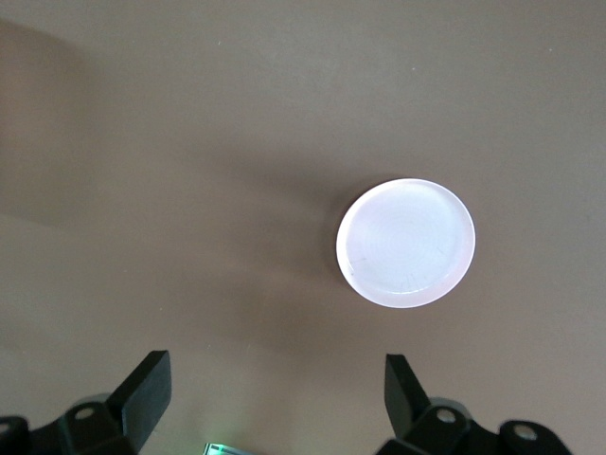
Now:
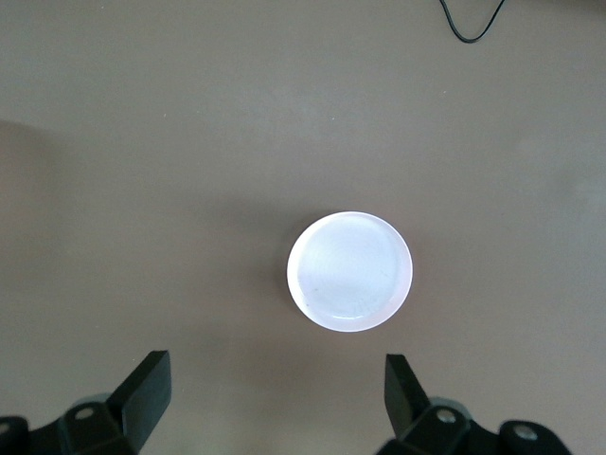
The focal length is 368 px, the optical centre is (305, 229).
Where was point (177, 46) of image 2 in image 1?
out of view
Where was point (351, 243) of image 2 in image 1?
[411, 213]
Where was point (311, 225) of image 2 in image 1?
[369, 189]
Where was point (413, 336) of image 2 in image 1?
[459, 320]
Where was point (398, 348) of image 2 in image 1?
[441, 331]
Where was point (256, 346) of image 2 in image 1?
[290, 310]
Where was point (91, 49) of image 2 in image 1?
out of view
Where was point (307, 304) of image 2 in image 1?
[352, 273]
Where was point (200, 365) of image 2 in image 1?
[229, 322]
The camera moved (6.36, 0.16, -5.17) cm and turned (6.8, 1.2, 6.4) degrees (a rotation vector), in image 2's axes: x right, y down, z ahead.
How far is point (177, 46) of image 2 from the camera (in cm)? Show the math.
Match in image 1: out of view, so can't triangulate
Depth ≈ 51.0 cm
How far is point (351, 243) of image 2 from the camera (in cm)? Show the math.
Match in image 1: (411, 213)
Lens distortion: small
With the camera's turn undone = (411, 213) rotated by (-6.8, -1.2, -6.4) degrees = (403, 245)
Parallax in x = 403 - 351 = 52 px
Pixels from centre = 403 - 305 = 98 px
Depth = (focal length * move right - pixels from centre * move ahead) / parallax = (368 * 6.36 - 98 * (-5.17)) / 52 = (2340.48 - (-506.66)) / 52 = 2847.14 / 52 = 54.8 cm
